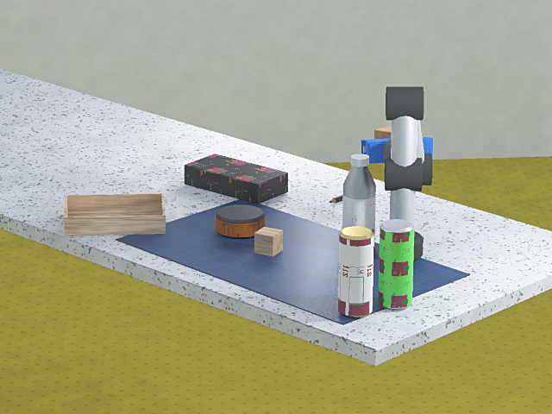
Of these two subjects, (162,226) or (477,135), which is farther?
(477,135)

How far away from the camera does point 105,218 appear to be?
372.6 centimetres

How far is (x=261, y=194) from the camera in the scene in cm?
388.9

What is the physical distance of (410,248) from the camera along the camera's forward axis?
3.395 meters

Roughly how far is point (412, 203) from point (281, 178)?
0.387m

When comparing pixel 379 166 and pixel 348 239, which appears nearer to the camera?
pixel 348 239

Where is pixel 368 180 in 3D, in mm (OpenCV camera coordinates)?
(153, -43, 3625)

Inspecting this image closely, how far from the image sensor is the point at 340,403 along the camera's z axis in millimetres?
5119

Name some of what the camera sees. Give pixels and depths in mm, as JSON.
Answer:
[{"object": "tray", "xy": [115, 214], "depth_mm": 3825}, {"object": "block", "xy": [268, 241], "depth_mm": 3638}]

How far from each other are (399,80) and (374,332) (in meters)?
3.452

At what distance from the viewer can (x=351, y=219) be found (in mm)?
3639

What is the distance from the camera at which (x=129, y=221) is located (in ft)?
12.239

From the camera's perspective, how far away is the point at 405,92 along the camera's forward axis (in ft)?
11.670

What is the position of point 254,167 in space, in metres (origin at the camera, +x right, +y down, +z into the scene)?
(-0.038, -0.071, 3.961)

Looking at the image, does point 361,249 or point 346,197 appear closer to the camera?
point 361,249

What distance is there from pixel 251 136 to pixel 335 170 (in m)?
2.681

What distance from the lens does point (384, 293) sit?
3418 millimetres

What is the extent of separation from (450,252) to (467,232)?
0.104 meters
